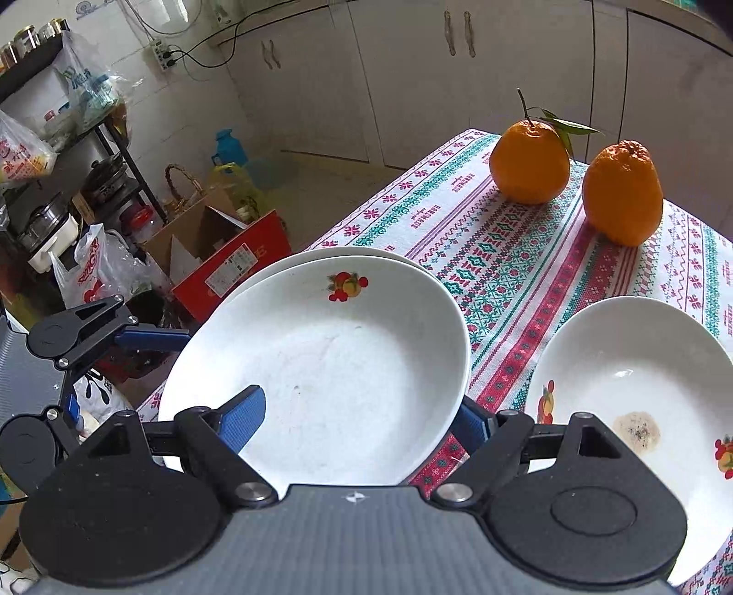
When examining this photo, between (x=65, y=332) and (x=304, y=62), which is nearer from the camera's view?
(x=65, y=332)

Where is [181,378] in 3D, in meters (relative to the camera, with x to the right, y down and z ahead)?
(-0.098, 0.036, 0.173)

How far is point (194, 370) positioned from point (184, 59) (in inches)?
67.47

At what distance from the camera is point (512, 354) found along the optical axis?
0.673 ft

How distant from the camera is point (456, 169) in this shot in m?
0.34

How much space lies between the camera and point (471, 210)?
0.30 metres

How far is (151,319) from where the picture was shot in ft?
2.84

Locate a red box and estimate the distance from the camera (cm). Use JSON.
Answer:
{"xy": [234, 270], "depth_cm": 76.6}

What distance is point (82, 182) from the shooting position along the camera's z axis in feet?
3.46

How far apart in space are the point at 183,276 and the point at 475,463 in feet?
3.08

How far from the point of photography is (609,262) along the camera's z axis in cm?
22.9

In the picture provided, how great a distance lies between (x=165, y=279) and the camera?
94.6cm

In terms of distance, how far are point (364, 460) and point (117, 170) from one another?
1.47 meters

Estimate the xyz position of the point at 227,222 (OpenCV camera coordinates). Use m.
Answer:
(-0.392, -0.281, 0.970)

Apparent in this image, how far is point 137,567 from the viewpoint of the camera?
0.104ft

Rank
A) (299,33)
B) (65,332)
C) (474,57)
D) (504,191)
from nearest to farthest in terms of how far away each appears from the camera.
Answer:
(65,332)
(504,191)
(474,57)
(299,33)

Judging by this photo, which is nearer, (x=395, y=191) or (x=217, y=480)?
(x=217, y=480)

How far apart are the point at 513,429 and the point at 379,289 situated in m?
0.13
